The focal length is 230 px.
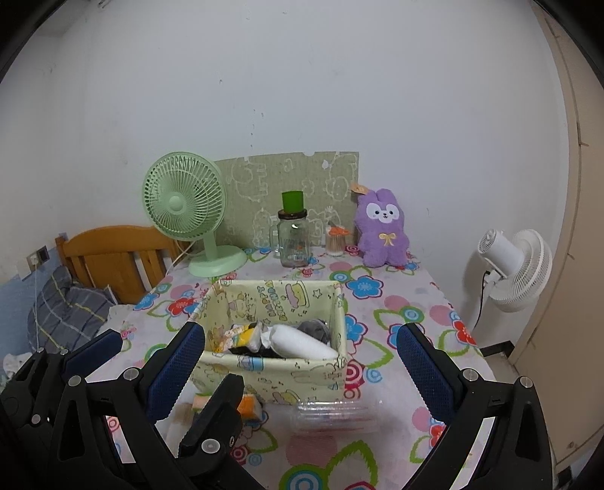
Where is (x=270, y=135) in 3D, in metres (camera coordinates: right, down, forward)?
(-0.081, -0.339, 0.578)

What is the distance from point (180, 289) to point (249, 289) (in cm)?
27.2

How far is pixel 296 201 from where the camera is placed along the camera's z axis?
0.529 m

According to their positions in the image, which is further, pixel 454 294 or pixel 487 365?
pixel 454 294

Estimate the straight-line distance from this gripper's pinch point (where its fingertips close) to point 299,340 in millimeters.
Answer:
101

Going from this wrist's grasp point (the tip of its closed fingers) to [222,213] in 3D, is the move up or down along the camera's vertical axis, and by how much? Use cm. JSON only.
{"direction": "up", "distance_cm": 13.6}

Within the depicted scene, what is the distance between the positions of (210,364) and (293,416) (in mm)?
119

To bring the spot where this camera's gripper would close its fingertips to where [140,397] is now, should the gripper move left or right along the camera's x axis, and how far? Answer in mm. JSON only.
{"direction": "left", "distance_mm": 55}

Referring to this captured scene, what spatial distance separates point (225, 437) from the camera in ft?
0.224

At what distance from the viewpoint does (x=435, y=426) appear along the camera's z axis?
0.624ft

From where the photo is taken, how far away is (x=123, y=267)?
29.90 inches

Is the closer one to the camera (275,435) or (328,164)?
(275,435)

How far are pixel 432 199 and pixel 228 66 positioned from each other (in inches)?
28.79

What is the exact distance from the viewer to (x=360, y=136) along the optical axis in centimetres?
56.3

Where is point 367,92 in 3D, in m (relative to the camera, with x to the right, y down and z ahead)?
(0.185, -0.457, 0.503)

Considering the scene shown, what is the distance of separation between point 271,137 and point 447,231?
622 mm

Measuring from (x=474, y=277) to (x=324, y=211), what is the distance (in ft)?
2.118

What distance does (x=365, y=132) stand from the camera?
55.7 cm

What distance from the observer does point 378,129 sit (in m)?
0.548

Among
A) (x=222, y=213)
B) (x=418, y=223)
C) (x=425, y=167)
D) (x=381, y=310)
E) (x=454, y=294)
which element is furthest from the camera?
(x=454, y=294)

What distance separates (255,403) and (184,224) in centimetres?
40.4

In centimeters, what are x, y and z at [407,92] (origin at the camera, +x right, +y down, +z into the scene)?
(30.4, -47.2, 48.7)

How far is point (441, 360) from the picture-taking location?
0.235 feet

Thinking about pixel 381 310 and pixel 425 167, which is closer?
pixel 381 310

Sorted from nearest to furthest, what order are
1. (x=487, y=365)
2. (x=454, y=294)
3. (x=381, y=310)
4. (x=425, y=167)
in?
(x=487, y=365)
(x=381, y=310)
(x=425, y=167)
(x=454, y=294)

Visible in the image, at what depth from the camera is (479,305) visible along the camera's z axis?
59.7 centimetres

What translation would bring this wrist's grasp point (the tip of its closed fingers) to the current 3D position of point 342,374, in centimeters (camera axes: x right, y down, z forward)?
(4.2, 8.0, 8.0)
